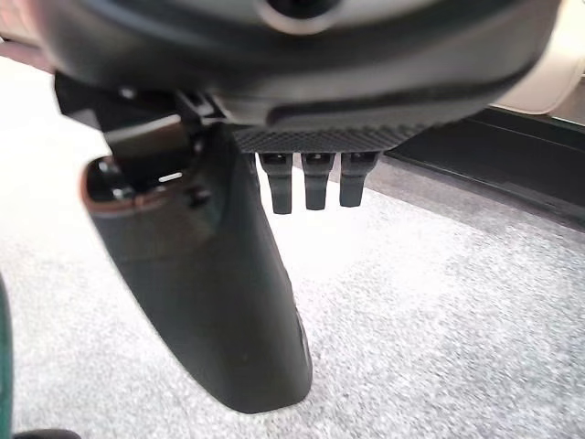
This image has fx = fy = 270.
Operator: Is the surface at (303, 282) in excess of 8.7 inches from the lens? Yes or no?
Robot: yes
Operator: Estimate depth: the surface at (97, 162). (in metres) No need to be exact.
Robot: 0.06 metres
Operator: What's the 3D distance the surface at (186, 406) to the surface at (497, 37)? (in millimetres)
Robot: 526 millimetres
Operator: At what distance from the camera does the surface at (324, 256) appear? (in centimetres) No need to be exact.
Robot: 57 centimetres
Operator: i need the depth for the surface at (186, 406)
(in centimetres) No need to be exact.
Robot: 43 centimetres
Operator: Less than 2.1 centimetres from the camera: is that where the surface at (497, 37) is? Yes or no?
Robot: no
